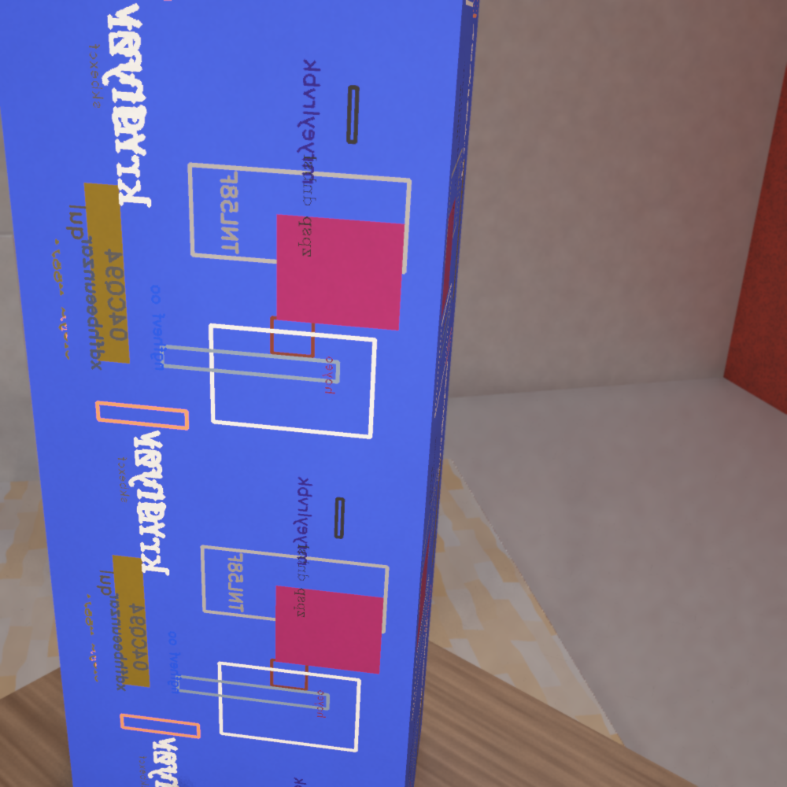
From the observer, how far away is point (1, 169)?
2.604 m

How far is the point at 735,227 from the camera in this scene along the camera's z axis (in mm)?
3424

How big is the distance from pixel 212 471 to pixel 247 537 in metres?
0.014

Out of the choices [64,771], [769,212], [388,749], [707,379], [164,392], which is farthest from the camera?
[707,379]

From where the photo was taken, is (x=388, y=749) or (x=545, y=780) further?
(x=545, y=780)

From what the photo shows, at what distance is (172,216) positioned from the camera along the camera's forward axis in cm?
14.5

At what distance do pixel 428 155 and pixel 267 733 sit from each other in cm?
11.7

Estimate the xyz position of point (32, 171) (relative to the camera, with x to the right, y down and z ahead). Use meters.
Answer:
(-0.057, -0.035, 0.145)

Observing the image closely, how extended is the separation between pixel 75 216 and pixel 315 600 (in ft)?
0.260

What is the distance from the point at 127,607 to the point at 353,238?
8.5 centimetres

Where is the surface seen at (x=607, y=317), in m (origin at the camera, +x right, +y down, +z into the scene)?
(0.795, -0.281, 3.406)

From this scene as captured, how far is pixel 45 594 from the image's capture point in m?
1.065

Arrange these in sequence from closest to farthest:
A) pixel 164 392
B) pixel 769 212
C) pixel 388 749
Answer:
1. pixel 164 392
2. pixel 388 749
3. pixel 769 212

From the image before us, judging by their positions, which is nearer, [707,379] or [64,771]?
[64,771]

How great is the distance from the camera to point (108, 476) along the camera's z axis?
16.5 cm

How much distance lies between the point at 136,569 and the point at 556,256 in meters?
3.178

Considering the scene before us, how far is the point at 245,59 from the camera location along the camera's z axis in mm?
135

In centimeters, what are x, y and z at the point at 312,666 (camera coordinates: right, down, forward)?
(-1.5, 5.2, 17.5)

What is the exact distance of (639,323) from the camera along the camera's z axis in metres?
3.459

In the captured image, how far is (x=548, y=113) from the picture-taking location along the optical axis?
3.032 metres

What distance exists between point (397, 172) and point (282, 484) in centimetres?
5.8

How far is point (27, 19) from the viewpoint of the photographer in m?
0.137
